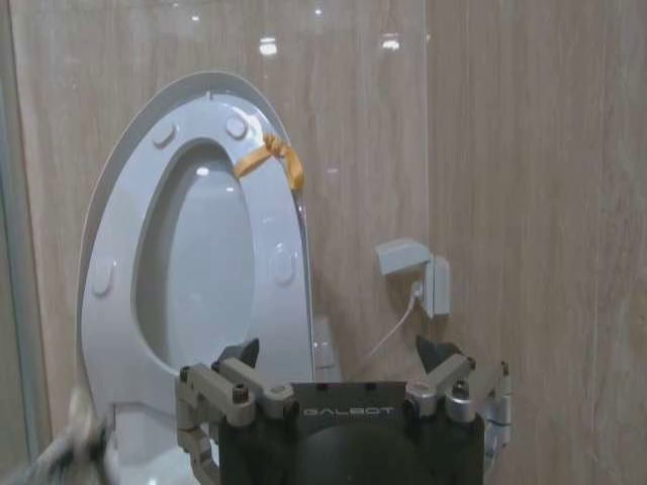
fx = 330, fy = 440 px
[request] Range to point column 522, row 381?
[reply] Its depth is about 16.4 inches.
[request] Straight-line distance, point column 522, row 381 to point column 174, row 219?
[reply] Close to 21.9 inches.
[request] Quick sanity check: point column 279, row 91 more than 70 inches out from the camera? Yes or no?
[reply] no
